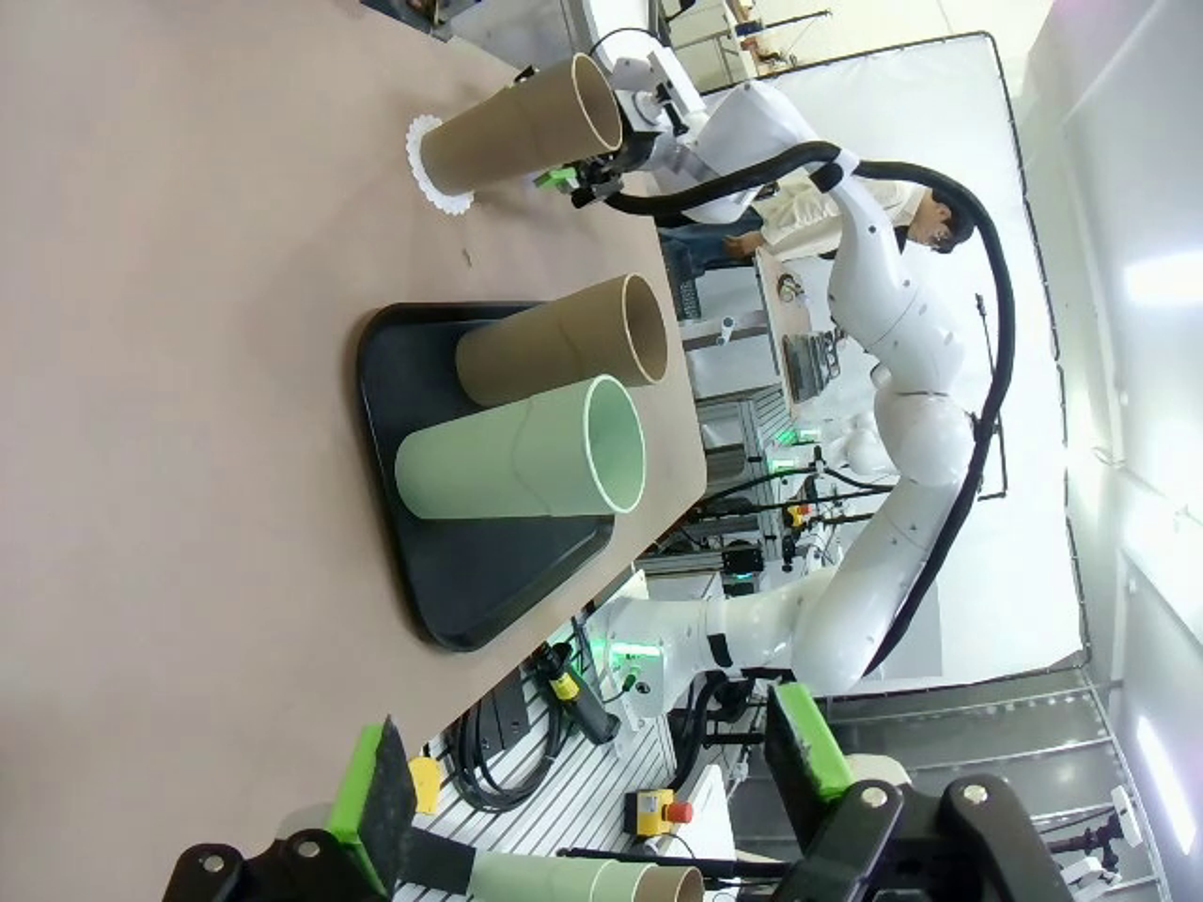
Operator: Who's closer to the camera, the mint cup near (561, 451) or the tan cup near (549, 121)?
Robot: the mint cup
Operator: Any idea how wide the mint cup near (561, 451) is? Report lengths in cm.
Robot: 7.1 centimetres
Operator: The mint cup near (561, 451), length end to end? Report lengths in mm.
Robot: 169 millimetres
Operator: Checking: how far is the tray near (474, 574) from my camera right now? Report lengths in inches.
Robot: 20.5 inches
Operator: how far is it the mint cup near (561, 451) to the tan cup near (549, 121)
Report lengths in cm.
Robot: 26.6 centimetres
